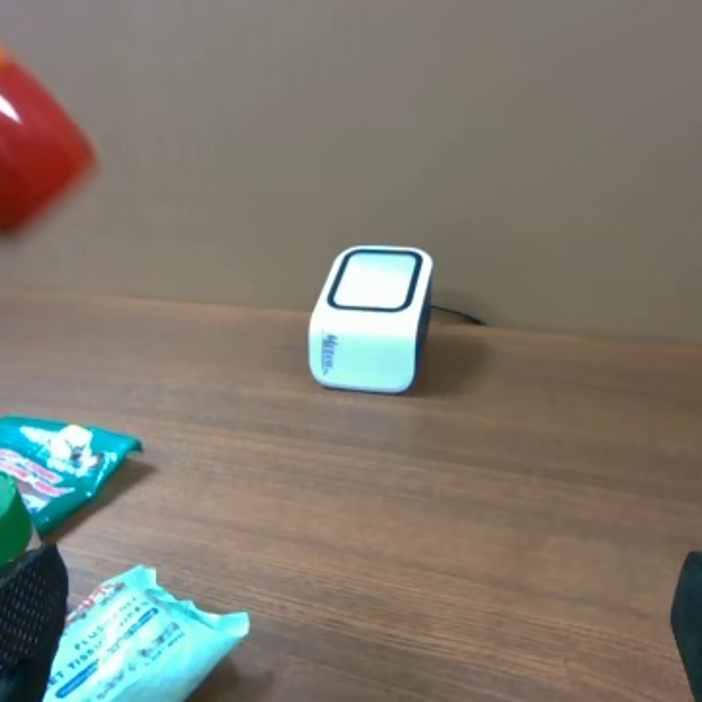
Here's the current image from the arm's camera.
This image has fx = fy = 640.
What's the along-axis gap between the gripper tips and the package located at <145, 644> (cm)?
11.7 centimeters

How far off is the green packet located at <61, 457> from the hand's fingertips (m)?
0.392 meters

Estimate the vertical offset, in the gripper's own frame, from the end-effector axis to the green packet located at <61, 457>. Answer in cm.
17.2 centimeters down

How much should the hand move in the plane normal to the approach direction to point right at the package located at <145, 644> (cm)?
9.6 centimeters left, then 15.2 centimeters down

